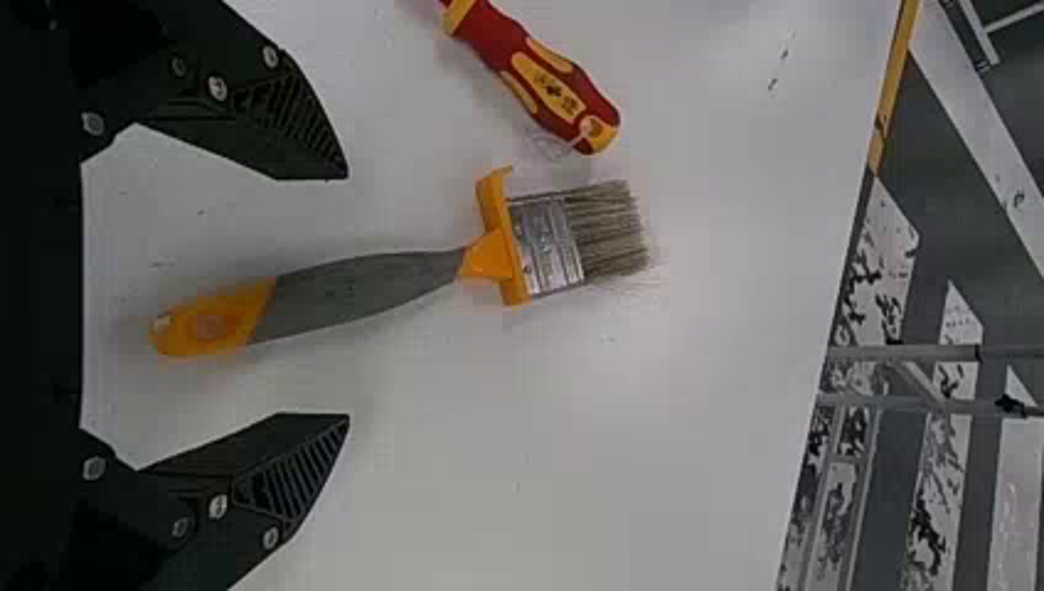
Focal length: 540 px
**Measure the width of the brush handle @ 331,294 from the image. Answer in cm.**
about 2.1 centimetres

